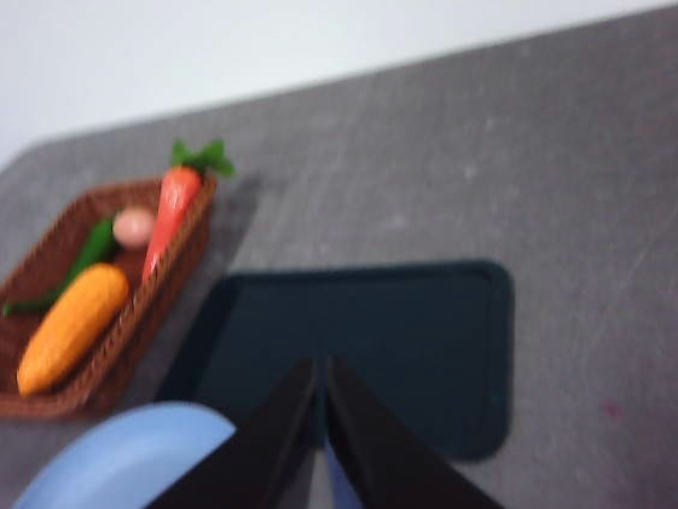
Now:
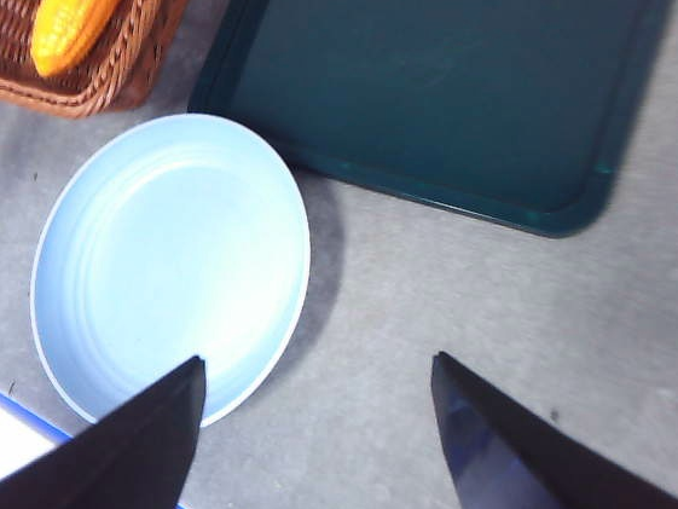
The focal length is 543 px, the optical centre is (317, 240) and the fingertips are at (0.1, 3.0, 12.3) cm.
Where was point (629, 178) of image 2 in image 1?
[518, 405]
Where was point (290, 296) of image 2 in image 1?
out of view
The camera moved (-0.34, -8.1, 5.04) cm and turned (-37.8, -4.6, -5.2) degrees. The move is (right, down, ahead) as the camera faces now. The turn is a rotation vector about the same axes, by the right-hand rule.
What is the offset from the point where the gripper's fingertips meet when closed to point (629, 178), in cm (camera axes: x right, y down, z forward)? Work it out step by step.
Match in image 1: (518, 405)
Lens distortion: small
With the camera's turn undone = (518, 405) rotated by (37.8, 4.6, 5.2) degrees = (574, 54)
Disparity in y = 54 - 178 = -124 px
Pixels from centre = 54 - 240 = -186 px
Depth = (focal length * move down - pixels from centre * move ahead) / disparity = (543 * (-8.1) - (-186) * 5.04) / (-124) = (-4398.3 - (-937.44)) / (-124) = -3460.86 / (-124) = 27.9 cm
Right of the camera ≈ 15.8 cm
Down from the camera ≈ -3.2 cm
From the fingertips = (right, down, depth) - fingertips = (15.8, -3.2, 27.9) - (0.1, 3.0, 12.3) = (15.7, -6.2, 15.6) cm
Would closing now pinch that exact spot? no
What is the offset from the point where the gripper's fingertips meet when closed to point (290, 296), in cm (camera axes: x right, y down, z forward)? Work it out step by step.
Match in image 1: out of view, so can't triangulate
Depth ≈ 31.5 cm
Right of the camera = (x - centre x) * depth / focal length = (290 - 317) * 31.5 / 543 = -1.6 cm
Down from the camera = (y - centre y) * depth / focal length = (296 - 240) * 31.5 / 543 = 3.2 cm
From the fingertips = (right, down, depth) - fingertips = (-1.6, 3.2, 31.5) - (0.1, 3.0, 12.3) = (-1.7, 0.2, 19.2) cm
Would closing now pinch that exact spot? no
